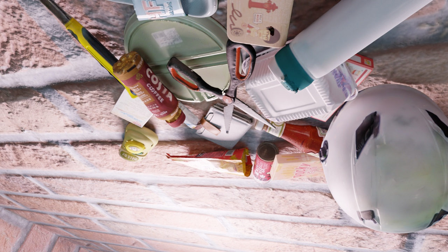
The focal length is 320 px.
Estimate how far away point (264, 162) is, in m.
0.784
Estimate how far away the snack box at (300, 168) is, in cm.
75.0
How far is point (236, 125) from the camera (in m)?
0.721
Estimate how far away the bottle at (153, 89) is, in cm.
62.8
